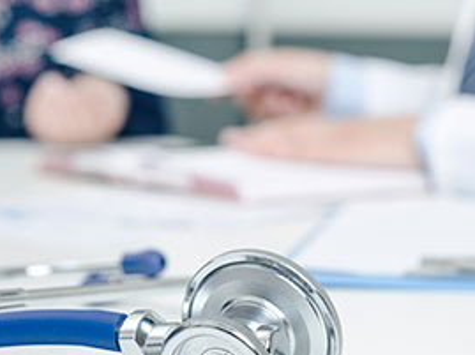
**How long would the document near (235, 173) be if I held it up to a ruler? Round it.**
Roughly 24 centimetres

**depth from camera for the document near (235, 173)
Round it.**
Roughly 99 centimetres

